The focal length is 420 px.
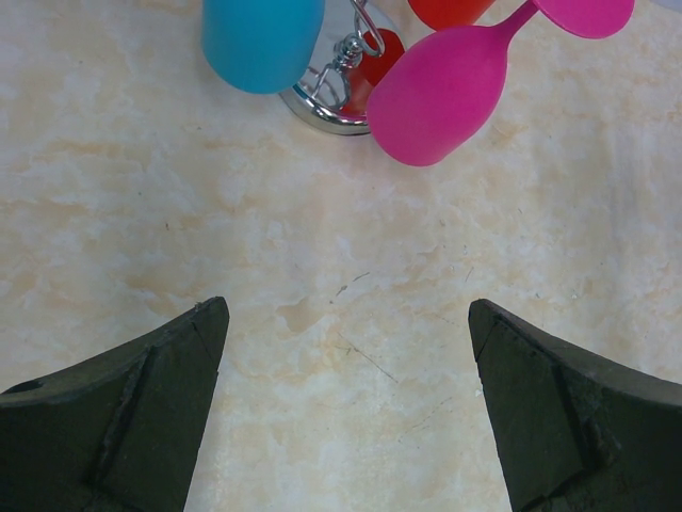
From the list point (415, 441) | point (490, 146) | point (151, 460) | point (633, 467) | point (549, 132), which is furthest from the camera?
point (549, 132)

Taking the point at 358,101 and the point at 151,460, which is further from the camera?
the point at 358,101

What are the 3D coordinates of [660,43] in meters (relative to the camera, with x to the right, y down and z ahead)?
(0.458, -0.312, 0.602)

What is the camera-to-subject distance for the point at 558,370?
0.09 metres

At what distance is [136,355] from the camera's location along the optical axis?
0.306ft

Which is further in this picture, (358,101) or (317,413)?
(358,101)

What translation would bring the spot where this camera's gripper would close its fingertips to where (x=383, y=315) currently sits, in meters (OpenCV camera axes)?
(0.034, 0.037, 0.249)

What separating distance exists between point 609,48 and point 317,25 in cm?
49.7

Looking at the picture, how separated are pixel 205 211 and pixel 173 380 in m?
0.27

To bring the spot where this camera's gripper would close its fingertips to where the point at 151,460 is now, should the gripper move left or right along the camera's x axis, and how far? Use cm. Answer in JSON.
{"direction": "left", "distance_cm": 4.5}

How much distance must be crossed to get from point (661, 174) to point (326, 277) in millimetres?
499

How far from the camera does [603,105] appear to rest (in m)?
0.54

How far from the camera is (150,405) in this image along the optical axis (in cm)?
9.3

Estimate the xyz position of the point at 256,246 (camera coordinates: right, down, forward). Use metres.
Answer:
(-0.080, -0.009, 0.368)

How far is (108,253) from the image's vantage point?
1.076 ft

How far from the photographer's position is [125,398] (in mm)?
83

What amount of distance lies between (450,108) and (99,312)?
0.981 feet

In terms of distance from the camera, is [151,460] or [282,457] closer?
[151,460]

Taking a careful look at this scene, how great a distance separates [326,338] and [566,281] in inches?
11.63

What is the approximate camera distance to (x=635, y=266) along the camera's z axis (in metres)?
0.52

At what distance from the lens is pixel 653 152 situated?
563 millimetres

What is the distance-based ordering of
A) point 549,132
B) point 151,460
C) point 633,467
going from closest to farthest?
1. point 633,467
2. point 151,460
3. point 549,132

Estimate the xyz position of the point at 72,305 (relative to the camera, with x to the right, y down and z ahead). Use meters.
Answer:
(-0.209, 0.037, 0.315)

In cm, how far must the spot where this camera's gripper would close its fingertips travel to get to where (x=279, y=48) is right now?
19.5

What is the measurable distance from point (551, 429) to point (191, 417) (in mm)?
93

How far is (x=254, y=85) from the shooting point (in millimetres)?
292

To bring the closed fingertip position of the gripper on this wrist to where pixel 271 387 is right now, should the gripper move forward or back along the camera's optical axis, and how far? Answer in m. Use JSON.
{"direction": "forward", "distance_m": 0.206}
